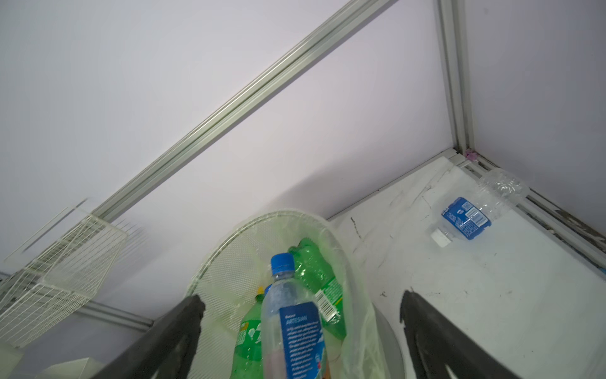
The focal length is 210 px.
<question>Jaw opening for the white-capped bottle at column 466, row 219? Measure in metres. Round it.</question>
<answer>roughly 0.09 m</answer>
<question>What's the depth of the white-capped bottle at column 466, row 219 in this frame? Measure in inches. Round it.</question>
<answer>roughly 16 in</answer>
